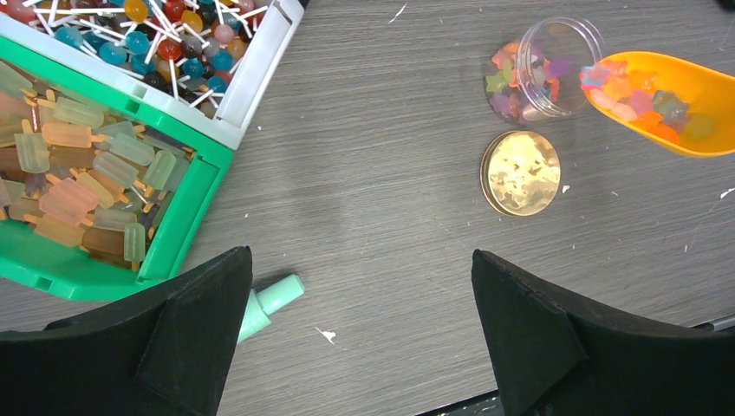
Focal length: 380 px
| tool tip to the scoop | 11.6 in |
